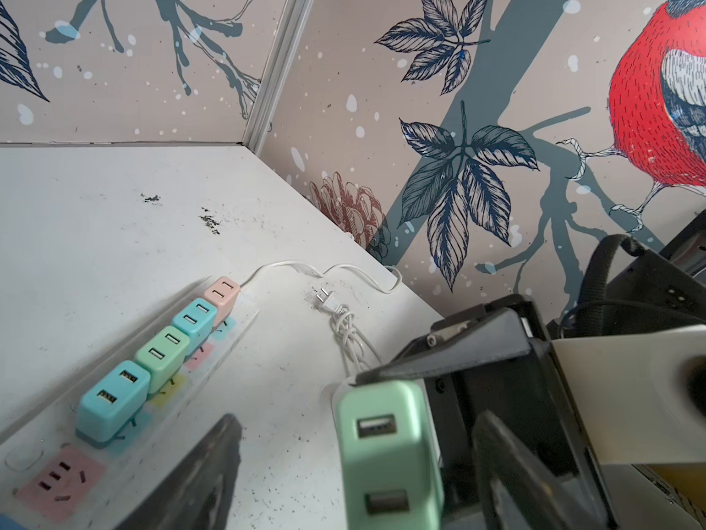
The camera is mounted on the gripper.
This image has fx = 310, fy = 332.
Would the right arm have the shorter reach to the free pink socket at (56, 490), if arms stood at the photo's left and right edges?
No.
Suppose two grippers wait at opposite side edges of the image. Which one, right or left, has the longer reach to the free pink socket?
Right.
